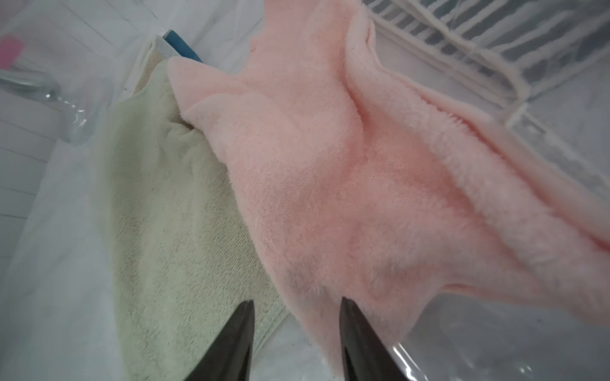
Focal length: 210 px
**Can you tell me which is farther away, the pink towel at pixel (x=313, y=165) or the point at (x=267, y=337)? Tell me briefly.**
It would be the point at (x=267, y=337).

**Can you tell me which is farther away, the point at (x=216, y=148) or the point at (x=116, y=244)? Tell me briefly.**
It would be the point at (x=116, y=244).

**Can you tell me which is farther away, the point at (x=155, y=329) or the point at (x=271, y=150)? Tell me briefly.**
It would be the point at (x=155, y=329).

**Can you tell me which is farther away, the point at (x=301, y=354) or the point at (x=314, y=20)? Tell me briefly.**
It would be the point at (x=314, y=20).

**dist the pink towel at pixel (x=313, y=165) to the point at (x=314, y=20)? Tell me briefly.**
It's about 13.7 centimetres.

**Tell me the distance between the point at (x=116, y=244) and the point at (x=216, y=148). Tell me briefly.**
Approximately 17.3 centimetres.

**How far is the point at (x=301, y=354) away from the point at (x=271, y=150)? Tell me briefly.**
My estimate is 13.5 centimetres.

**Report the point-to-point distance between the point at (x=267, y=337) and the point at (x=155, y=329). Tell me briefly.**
My estimate is 10.6 centimetres.

